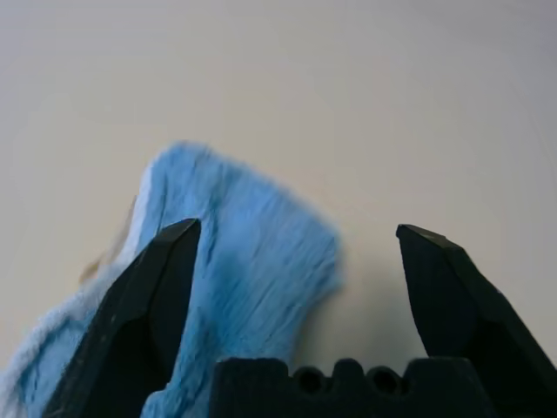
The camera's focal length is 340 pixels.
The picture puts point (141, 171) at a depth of 201 millimeters.
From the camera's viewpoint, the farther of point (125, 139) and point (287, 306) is point (125, 139).
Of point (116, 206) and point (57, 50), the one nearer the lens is point (116, 206).
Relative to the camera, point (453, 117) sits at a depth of 250 millimeters.
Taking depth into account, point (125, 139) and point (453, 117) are 228 millimeters apart.
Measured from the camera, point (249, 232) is 164 millimeters away.
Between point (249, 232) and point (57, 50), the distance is 208 millimeters.
